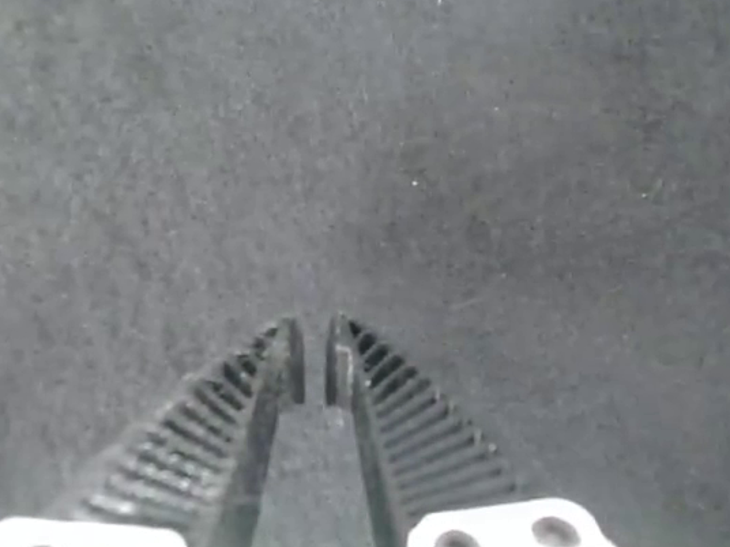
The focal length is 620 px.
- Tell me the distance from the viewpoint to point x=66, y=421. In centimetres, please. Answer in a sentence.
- From the viewpoint of this photo, point x=66, y=421 is 17.7 centimetres away.
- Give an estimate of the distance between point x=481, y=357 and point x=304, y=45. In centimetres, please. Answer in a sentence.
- Measured in 3D, the distance from point x=481, y=357 to point x=304, y=45 is 9.4 centimetres.
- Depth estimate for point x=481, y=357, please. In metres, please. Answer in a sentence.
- Point x=481, y=357 sits 0.164 metres from the camera.
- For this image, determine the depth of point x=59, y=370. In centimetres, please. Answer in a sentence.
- The distance from the camera to point x=59, y=370 is 17.6 centimetres.
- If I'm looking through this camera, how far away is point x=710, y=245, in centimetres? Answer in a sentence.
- From the viewpoint of this photo, point x=710, y=245 is 15.7 centimetres away.
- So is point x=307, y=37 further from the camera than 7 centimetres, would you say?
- yes
